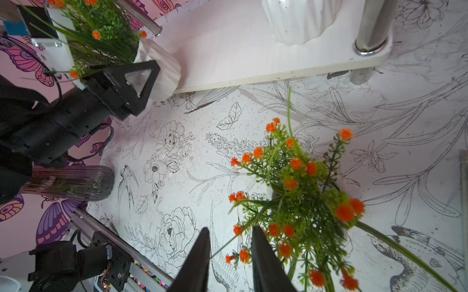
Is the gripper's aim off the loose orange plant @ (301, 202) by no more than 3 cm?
No

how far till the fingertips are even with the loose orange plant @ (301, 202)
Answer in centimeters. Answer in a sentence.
In the gripper's forward direction, the gap from the tips to the loose orange plant @ (301, 202) measures 3.1 cm.

